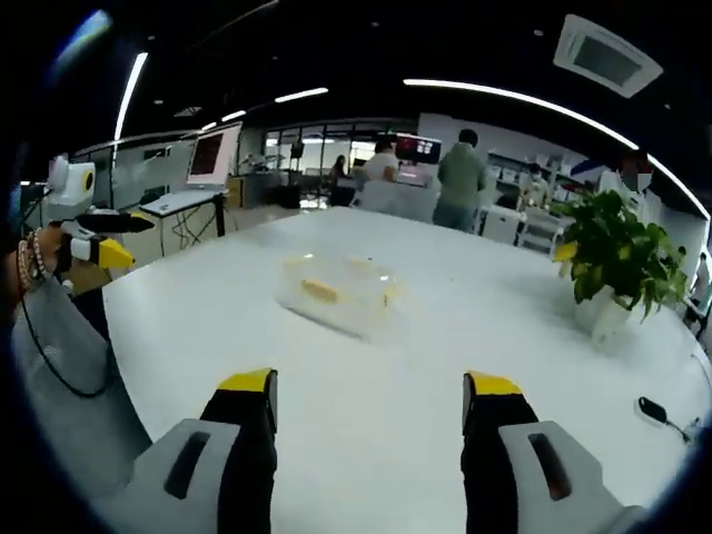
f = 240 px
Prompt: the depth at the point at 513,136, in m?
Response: 3.969 metres

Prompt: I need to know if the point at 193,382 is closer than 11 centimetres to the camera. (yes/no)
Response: no

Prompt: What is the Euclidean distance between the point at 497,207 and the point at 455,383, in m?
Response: 3.294 metres

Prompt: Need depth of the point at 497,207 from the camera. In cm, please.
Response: 286.2 centimetres

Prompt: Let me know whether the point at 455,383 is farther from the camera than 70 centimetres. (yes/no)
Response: no

